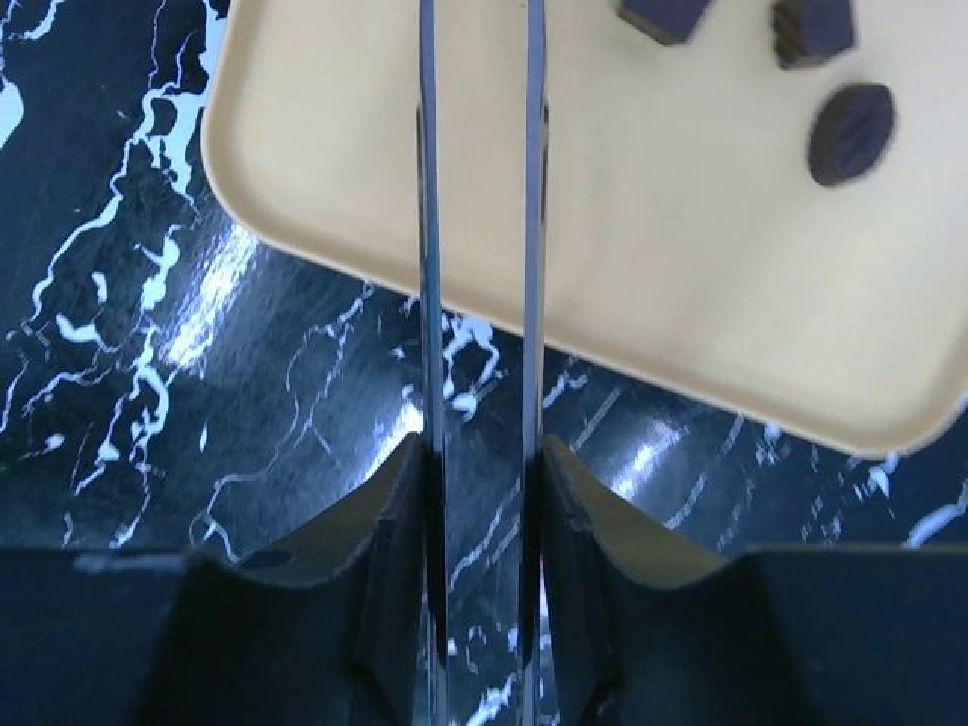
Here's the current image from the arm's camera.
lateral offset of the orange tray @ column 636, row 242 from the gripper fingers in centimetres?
5.8 right
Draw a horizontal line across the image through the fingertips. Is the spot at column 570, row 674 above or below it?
below
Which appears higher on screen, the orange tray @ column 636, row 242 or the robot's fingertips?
the orange tray @ column 636, row 242
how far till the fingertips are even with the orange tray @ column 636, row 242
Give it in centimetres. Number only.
10.1
